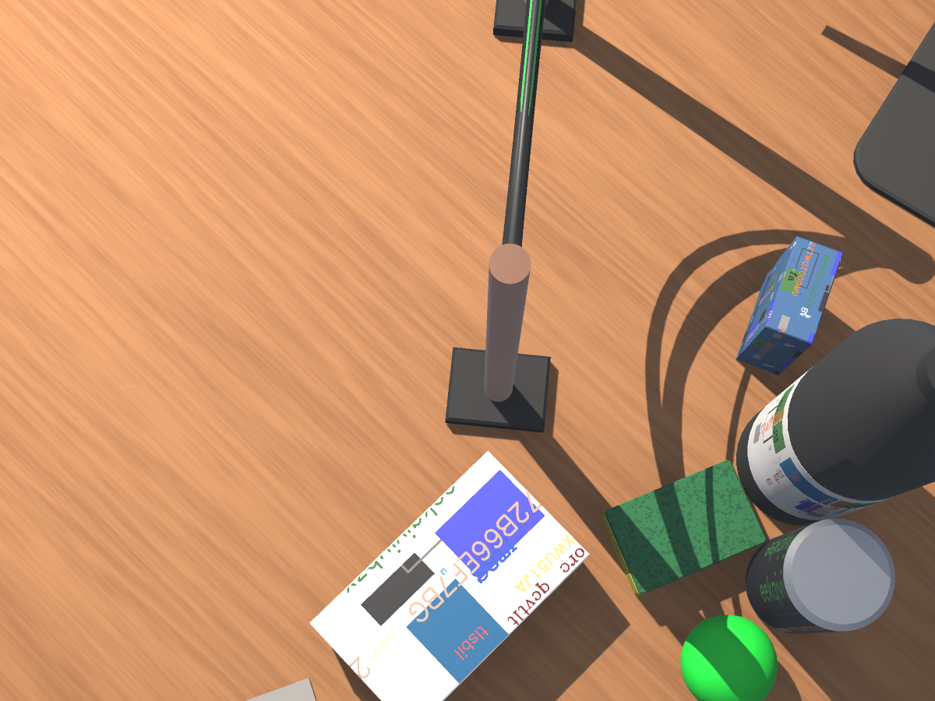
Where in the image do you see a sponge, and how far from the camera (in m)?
(682, 527), 0.885 m

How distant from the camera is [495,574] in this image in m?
0.847

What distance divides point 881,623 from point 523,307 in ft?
1.275

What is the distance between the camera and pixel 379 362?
37.09 inches

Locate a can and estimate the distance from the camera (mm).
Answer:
[821, 578], 788 mm

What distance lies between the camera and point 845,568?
78.9cm

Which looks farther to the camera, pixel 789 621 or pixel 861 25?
pixel 861 25

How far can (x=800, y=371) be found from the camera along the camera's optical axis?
939mm

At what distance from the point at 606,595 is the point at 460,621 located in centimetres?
11.8

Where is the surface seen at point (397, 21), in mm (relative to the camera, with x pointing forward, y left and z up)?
(999, 52, 245)

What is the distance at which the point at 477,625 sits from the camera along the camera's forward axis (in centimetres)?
84.1

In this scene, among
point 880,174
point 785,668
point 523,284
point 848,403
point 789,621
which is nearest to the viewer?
point 523,284

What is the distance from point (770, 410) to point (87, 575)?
1.534ft

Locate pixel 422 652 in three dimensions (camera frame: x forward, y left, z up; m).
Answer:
(0.837, 0.028, -0.188)

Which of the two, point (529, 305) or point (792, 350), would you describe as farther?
point (529, 305)

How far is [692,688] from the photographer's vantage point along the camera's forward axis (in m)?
0.855

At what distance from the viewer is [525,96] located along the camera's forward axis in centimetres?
70.2

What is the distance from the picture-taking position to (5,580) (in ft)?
2.986

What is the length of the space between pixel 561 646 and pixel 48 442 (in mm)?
380
